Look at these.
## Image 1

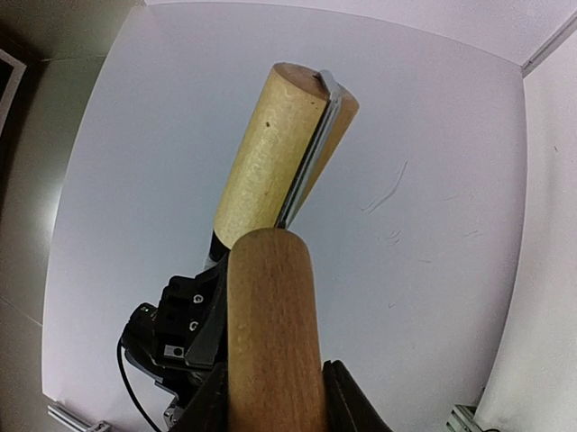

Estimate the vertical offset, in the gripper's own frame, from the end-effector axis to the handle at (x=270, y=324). Just 0.020 m up.
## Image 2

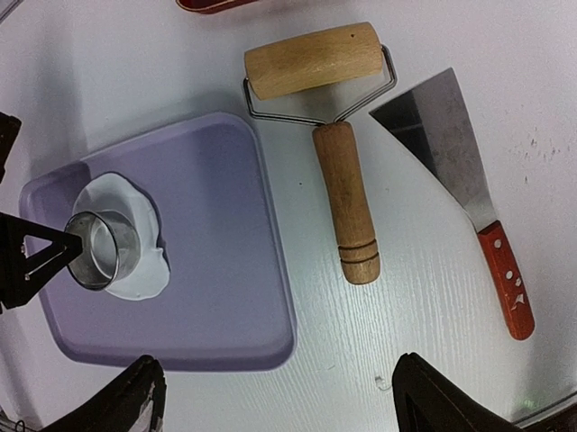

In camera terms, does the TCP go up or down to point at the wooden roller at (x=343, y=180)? Up from the camera's view.
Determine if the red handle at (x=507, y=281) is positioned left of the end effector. no
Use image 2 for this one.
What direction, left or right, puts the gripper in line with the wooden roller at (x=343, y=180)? My answer: right.
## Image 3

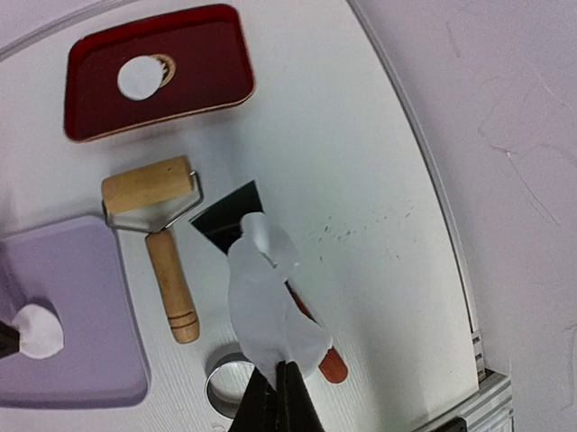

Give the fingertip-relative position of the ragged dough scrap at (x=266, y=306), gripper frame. I'd say 0.008 m left, 0.008 m up and 0.024 m forward.
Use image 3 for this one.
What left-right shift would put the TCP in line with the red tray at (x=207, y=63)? It comes to 0.095 m left.
